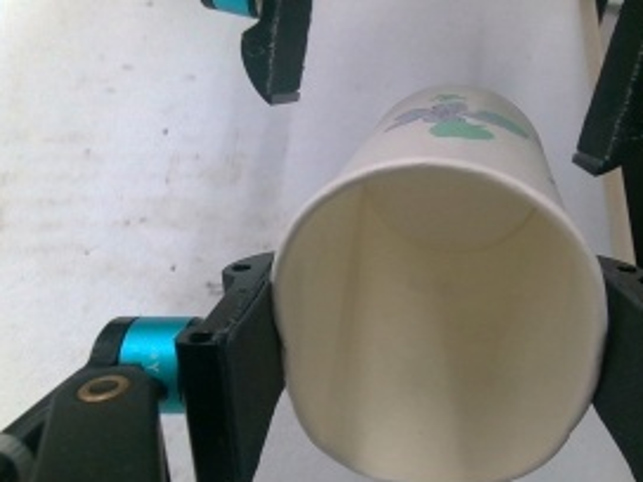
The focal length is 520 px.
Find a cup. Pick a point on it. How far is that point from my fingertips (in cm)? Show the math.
Where the fingertips would meet: pixel (426, 317), depth ≈ 11.4 cm
Cup: pixel (436, 277), depth ≈ 14.6 cm
Ahead = object depth - fingertip depth = 14.6 - 11.4 = 3.2 cm
Right of the fingertips ≈ 0.5 cm
Down from the fingertips ≈ -0.9 cm
Total distance = √(ahead² + right² + down²) = √(3.2² + 0.5² + (-0.9)²) = 3.4 cm
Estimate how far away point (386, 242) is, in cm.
15.2
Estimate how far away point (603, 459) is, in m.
0.185
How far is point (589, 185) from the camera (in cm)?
22.5
